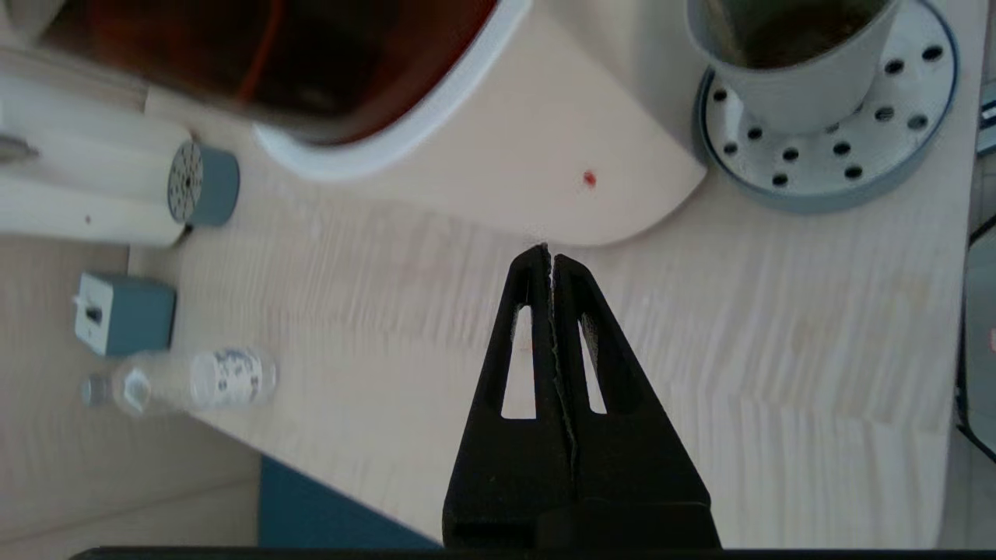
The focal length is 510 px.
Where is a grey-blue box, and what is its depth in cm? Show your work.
Position in the image: (125, 315)
Edge pixels: (76, 310), (173, 322)
Span in the image = sqrt((173 - 76)**2 + (322 - 310)**2) = 98 px
Real span ~ 14.9 cm
Distance from the camera = focal length * real span / span in the image = 510 * 14.9 / 98 = 77.5 cm
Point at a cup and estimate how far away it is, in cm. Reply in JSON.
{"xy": [786, 85], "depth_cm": 19.7}
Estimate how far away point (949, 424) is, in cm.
26.7
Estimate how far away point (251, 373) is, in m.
0.609
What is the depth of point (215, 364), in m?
0.581
